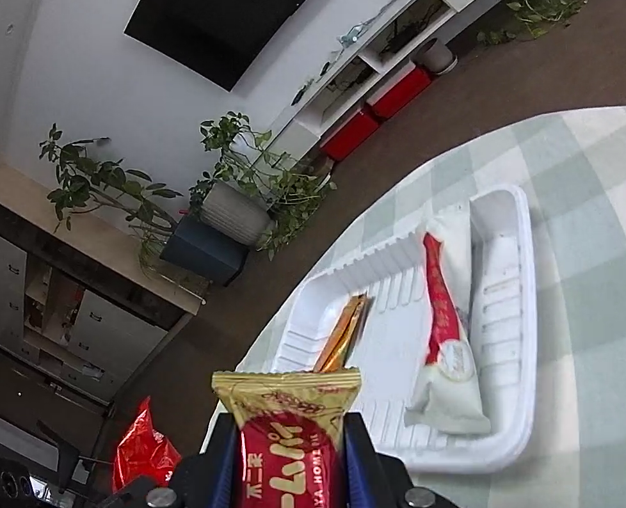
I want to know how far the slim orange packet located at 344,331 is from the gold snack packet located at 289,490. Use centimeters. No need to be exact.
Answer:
Roughly 27 centimeters.
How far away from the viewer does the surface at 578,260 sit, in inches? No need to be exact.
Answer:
The camera is 8 inches from the surface at 578,260.
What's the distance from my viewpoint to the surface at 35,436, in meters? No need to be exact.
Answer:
I'd say 3.87 meters.
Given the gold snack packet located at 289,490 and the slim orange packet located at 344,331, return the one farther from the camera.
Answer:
The slim orange packet is more distant.
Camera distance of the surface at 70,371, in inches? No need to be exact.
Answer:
It's 174 inches away.
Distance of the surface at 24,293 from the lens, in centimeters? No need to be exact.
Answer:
I'd estimate 335 centimeters.
